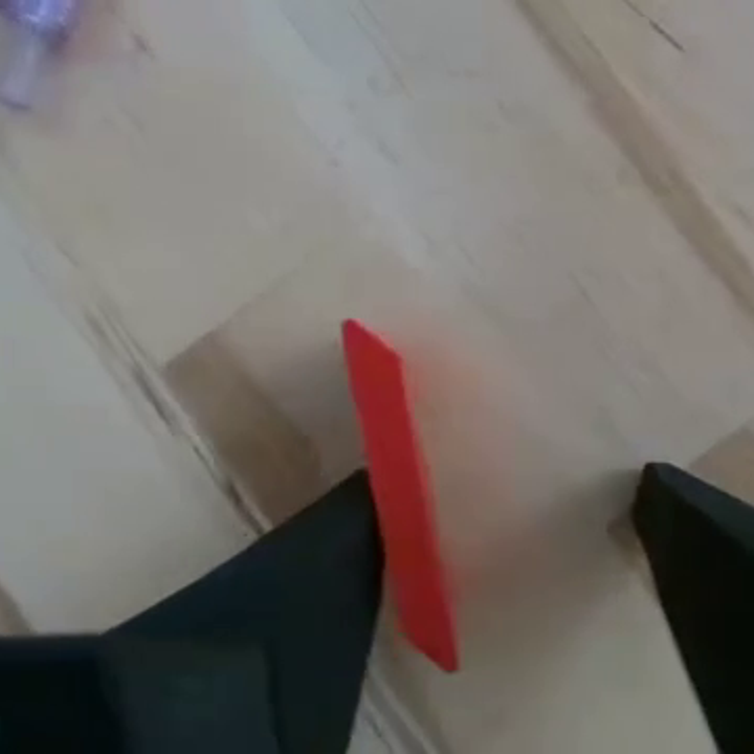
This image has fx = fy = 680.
How far across, left or right, is the red crayon from the jaws (cm)?
Left 1.9 cm.

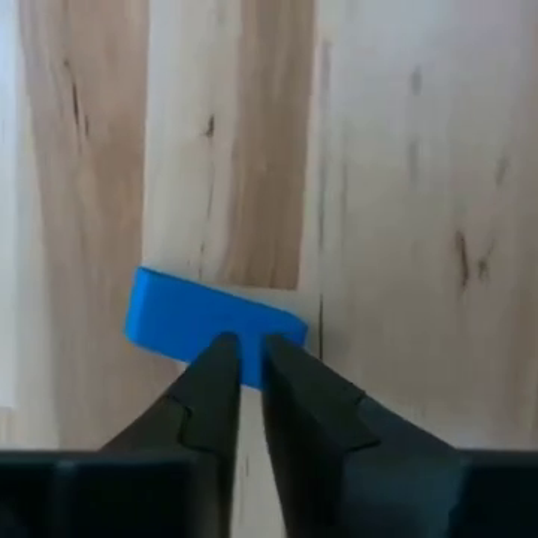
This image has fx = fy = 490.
How far across, left or right, is the short blue crayon at pixel (212, 320) from the jaws (cm)?
Left 1.0 cm.

